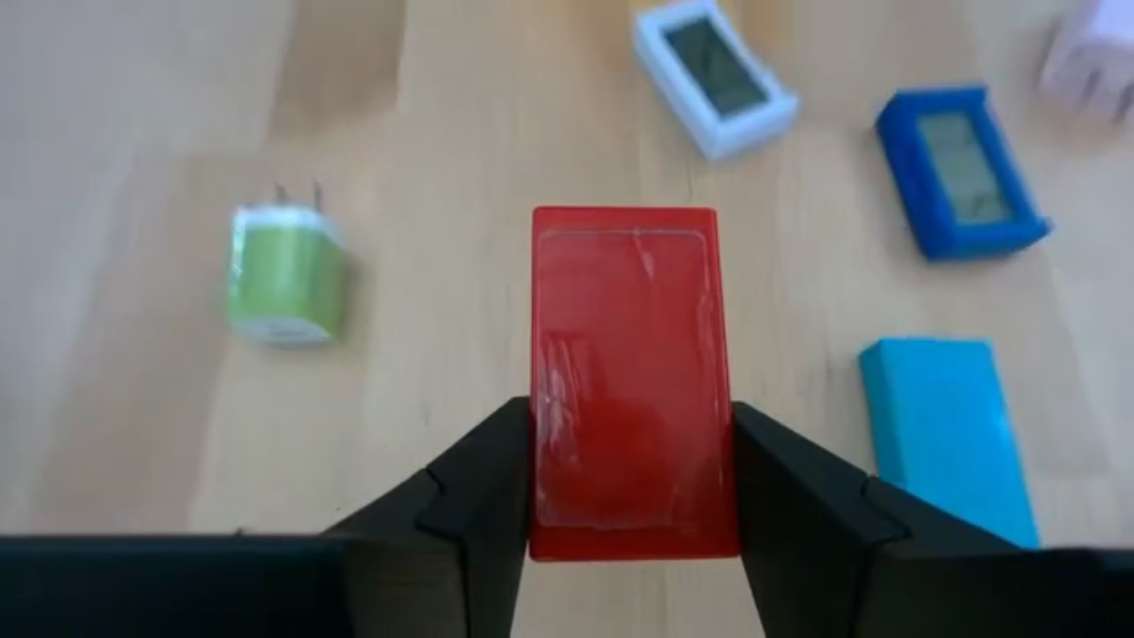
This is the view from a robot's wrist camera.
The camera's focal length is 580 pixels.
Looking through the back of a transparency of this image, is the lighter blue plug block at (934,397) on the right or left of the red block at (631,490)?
left

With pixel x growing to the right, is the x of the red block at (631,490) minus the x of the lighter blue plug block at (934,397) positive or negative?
negative

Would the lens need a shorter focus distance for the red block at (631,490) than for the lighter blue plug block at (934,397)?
yes

